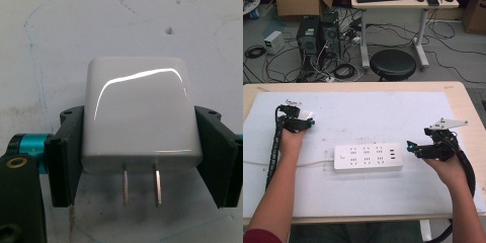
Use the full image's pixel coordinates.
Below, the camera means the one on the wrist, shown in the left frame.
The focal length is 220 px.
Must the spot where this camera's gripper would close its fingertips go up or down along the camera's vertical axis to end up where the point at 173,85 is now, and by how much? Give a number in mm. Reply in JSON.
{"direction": "up", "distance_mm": 23}

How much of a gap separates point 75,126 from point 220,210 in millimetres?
73

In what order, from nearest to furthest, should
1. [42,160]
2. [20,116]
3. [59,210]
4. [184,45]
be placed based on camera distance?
[42,160], [59,210], [20,116], [184,45]

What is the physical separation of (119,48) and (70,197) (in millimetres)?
101

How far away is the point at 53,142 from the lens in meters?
0.07

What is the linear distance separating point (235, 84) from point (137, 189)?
3.35 inches

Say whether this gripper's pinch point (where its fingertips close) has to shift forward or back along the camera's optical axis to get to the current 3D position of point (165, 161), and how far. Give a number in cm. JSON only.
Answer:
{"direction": "back", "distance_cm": 3.1}

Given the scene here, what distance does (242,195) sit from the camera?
3.87 inches

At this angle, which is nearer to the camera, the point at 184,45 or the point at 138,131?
the point at 138,131

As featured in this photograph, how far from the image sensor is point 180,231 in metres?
0.09

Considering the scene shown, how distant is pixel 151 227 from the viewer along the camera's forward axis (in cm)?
9.3

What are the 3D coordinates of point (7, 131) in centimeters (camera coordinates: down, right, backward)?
(0.5, -6.0, -11.4)

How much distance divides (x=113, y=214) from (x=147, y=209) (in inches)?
0.60

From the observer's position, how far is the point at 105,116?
0.09 metres

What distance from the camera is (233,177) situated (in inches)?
2.75

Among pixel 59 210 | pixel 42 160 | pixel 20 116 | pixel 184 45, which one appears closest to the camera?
pixel 42 160

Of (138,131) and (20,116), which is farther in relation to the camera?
(20,116)

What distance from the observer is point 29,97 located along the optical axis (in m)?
0.12

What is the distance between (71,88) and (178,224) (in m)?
0.09

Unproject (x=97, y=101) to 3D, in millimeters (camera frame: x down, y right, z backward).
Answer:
(-8, -10, -89)

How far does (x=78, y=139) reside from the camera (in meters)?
0.08

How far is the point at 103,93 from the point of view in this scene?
0.09 metres

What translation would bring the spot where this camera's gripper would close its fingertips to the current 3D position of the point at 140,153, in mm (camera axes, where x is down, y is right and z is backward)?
(4, -1, 34)

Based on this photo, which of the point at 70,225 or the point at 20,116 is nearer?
the point at 70,225

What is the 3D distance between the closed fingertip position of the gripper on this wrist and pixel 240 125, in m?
0.06

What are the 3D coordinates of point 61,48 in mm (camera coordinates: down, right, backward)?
(-48, -39, -143)

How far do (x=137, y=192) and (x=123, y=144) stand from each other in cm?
3.2
